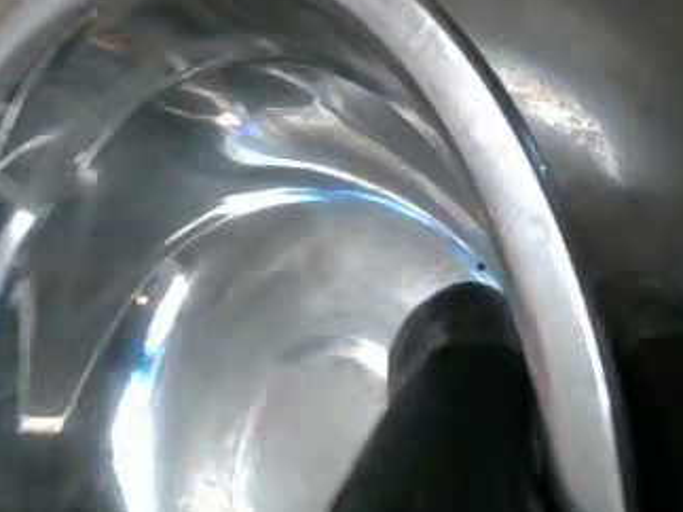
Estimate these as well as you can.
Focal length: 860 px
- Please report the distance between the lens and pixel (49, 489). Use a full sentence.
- As far as I can tell, pixel (49, 489) is 6.5 in from the camera.
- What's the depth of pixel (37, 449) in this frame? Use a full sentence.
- As far as I can tell, pixel (37, 449) is 6.5 in from the camera.
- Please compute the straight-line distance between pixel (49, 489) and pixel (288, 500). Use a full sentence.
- Between pixel (49, 489) and pixel (288, 500), the distance is 2.0 in.
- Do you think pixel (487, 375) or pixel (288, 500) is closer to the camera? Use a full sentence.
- Between pixel (487, 375) and pixel (288, 500), the one closer to the camera is pixel (487, 375).
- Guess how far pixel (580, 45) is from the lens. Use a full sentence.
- The estimated depth of pixel (580, 45) from the camera is 4.7 in.
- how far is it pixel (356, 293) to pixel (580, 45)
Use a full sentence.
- A straight line from pixel (356, 293) to pixel (580, 45) would be 2.0 in long.
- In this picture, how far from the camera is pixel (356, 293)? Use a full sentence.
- In camera coordinates, pixel (356, 293) has a depth of 5.4 in.
